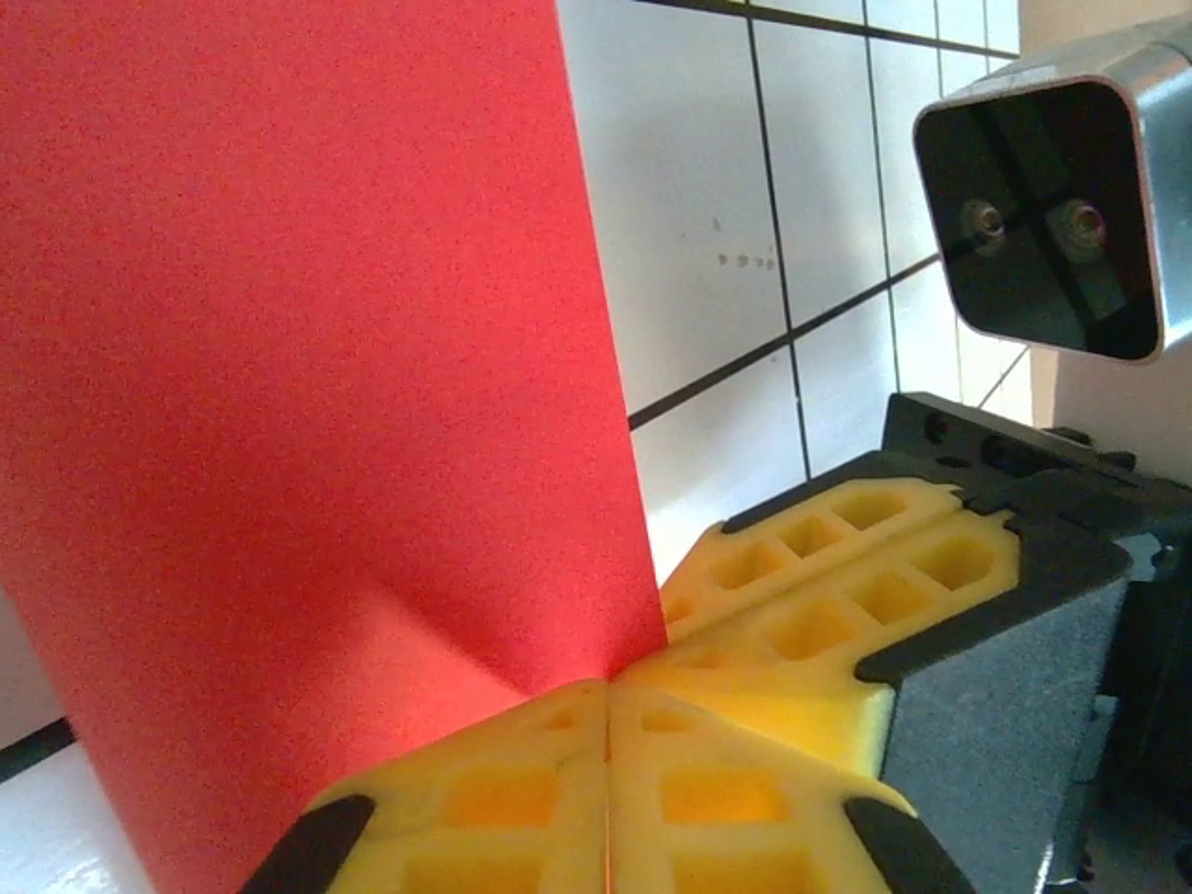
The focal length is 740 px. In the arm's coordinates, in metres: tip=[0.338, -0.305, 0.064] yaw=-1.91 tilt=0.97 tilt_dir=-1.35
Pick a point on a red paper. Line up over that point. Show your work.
Red paper: pixel (321, 520)
Going straight down, the gripper lands at: (532, 698)
Error right in the image: about -0.026 m
Error up in the image: about 0.027 m
Image right, in the arm's axes = (cos(yaw), sin(yaw)) = (cos(-1.91), sin(-1.91)) = (-0.333, -0.943)
Image up, in the arm's axes = (-sin(yaw), cos(yaw)) = (0.943, -0.333)
Move = error right * image right + error up * image up = -0.026 * (-0.333, -0.943) + 0.027 * (0.943, -0.333) = (0.034, 0.016) m
New position = tip + move = (0.338, -0.305) + (0.034, 0.016) = (0.372, -0.289) m
Distance to move = sqrt(0.034^2 + 0.016^2) = 0.038 m
Already lined up (within 0.02 m)? 0.038 >= 0.02, so no
